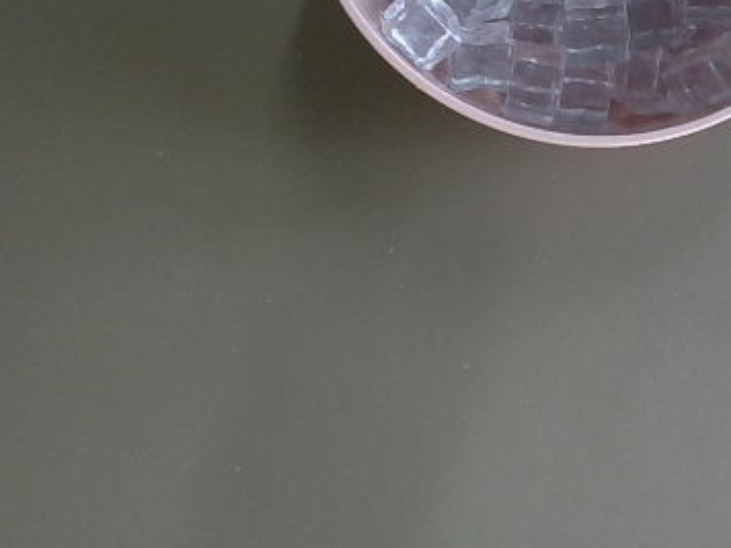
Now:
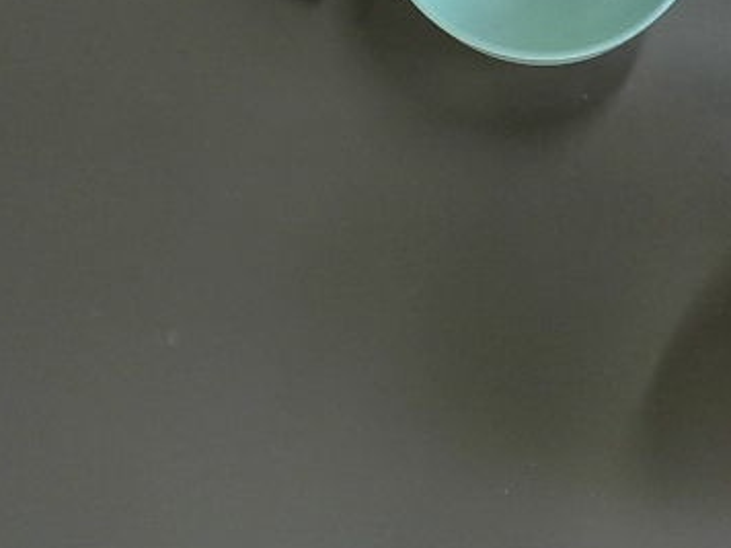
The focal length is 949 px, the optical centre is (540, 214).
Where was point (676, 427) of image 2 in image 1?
[326, 69]
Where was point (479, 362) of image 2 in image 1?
[120, 35]
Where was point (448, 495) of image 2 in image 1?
[105, 167]
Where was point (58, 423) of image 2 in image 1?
out of view
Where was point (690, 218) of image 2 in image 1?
out of view
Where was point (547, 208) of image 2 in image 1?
out of view
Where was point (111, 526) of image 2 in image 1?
out of view
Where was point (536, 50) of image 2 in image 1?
out of view
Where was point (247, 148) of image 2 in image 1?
out of view
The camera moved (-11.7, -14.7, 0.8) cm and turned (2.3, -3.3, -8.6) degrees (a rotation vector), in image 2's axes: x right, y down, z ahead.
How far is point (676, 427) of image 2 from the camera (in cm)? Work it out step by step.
In image 1: (326, 69)
Lens distortion: small
Corrected for the turn = (326, 69) rotated by (-2.3, 3.3, 8.6) degrees = (404, 83)
Shift in y = 83 - 427 = -344 px
Pixels from centre = 83 - 214 = -131 px
Depth = (focal length · move down - pixels from centre · move ahead) / shift = (949 · (-14.7) - (-131) · 0.8) / (-344) = (-13950.3 - (-104.8)) / (-344) = -13845.5 / (-344) = 40.2 cm
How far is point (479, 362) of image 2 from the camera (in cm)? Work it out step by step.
In image 1: (120, 35)
Lens distortion: small
Corrected for the turn = (120, 35) rotated by (-2.3, 3.3, 8.6) degrees = (214, 23)
Shift in y = 23 - 362 = -339 px
Pixels from centre = 23 - 214 = -191 px
Depth = (focal length · move down - pixels from centre · move ahead) / shift = (949 · (-14.7) - (-191) · 0.8) / (-339) = (-13950.3 - (-152.8)) / (-339) = -13797.5 / (-339) = 40.7 cm
